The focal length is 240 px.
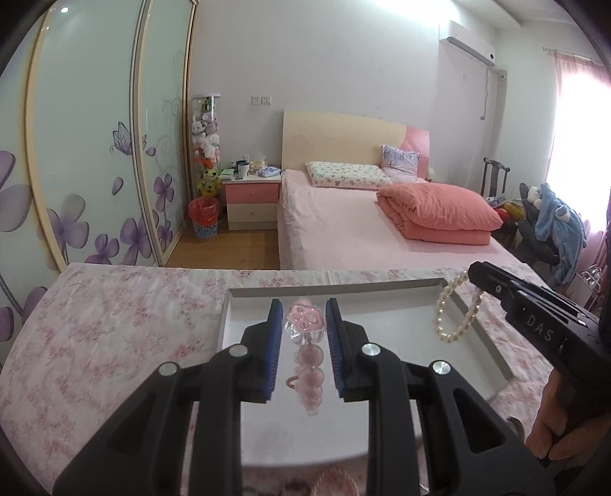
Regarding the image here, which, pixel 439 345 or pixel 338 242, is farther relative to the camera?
pixel 338 242

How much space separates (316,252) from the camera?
0.997 metres

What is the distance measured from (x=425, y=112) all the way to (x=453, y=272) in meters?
2.297

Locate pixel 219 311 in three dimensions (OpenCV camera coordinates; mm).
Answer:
(-112, 82, 287)

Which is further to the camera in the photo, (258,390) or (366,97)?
(366,97)

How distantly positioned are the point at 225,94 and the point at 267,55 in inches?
20.05

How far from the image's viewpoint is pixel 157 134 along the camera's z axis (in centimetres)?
122.4

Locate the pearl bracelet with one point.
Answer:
(455,313)

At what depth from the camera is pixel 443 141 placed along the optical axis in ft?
6.787

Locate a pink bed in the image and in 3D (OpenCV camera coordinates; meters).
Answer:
(363, 229), at (0.306, -0.102, 1.195)

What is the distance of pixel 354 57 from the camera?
1.561 meters

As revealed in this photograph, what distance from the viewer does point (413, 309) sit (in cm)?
30.7

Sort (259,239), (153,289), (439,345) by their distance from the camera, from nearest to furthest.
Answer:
1. (439,345)
2. (153,289)
3. (259,239)

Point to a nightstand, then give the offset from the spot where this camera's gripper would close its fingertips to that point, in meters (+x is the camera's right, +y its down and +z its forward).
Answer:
(252, 202), offset (-0.419, -0.408, 1.708)

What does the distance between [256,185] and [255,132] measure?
53.6 centimetres

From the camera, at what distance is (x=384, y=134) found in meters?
1.921

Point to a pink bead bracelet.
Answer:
(309,366)

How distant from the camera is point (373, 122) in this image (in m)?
1.863

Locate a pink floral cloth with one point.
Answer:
(115, 324)

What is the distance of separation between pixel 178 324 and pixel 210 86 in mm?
2101

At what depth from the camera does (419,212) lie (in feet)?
3.399

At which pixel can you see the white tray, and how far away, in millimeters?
(237, 305), 281 millimeters

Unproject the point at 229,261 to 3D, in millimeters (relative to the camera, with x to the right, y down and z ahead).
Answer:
(-531, 86, 1597)
